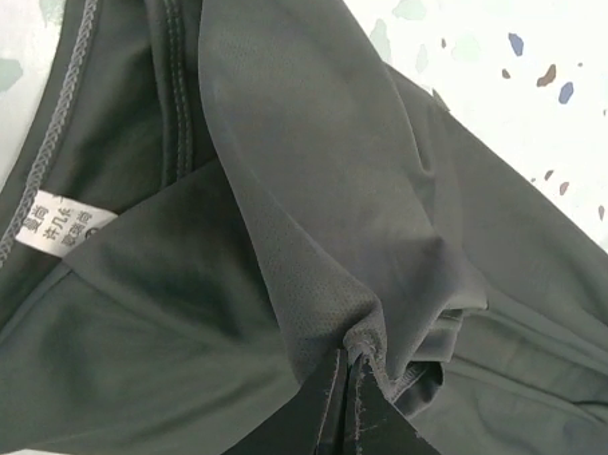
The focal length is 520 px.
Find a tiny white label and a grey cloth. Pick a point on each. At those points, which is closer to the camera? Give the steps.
Tiny white label: at (58, 224), depth ≈ 19.6 cm
Grey cloth: at (231, 305), depth ≈ 24.1 cm
Comparison: 19.6 < 24.1
Closer: tiny white label
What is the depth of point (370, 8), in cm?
24.4
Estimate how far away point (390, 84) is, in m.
0.24
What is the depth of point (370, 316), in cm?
15.5
